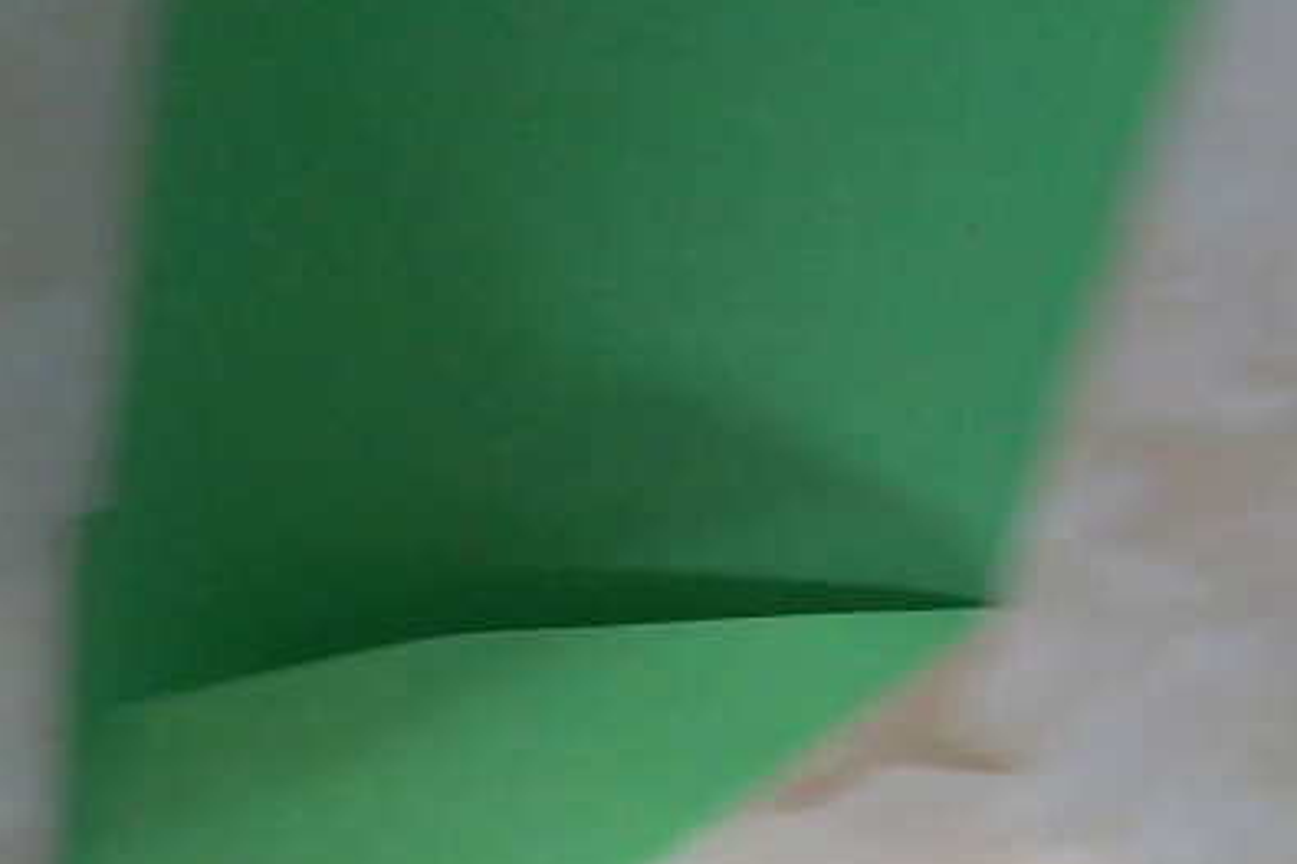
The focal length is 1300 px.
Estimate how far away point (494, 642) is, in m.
0.14
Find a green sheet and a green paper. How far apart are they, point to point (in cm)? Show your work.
Green sheet: pixel (655, 100), depth ≈ 13.1 cm
Green paper: pixel (320, 842), depth ≈ 13.9 cm
Difference in the image plane ≈ 8.5 cm
Depth difference = 13.9 − 13.1 = 0.8 cm
Total distance = √(difference in the image plane² + depth difference²) = √(8.5² + 0.8²) = 8.5 cm
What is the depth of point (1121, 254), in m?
0.15
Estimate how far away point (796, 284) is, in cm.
13.8
